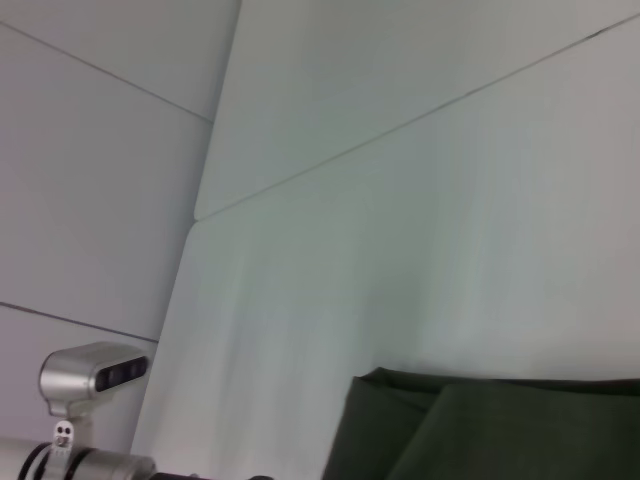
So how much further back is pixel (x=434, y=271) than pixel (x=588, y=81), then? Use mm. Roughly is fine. 63 millimetres
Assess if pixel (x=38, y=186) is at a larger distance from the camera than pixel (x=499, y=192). Yes
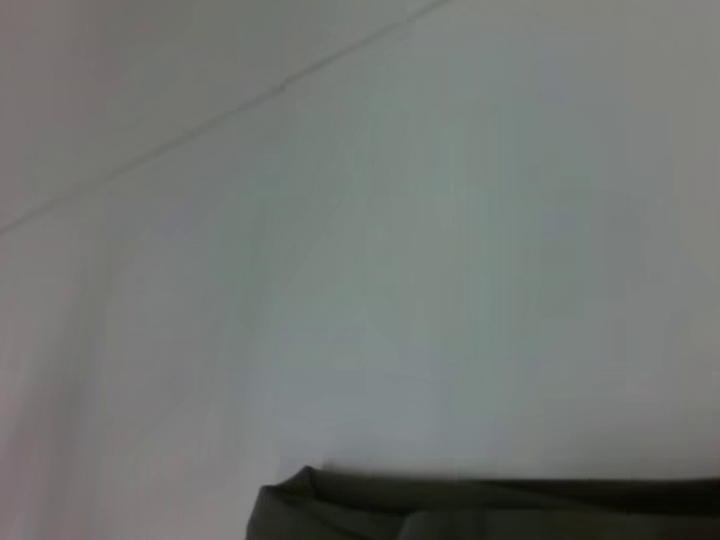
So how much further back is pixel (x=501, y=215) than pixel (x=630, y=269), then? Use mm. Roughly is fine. 49 millimetres
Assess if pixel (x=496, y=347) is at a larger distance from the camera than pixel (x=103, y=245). No
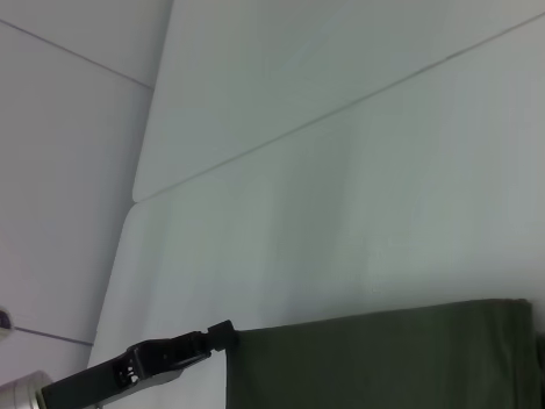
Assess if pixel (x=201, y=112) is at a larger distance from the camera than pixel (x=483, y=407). Yes
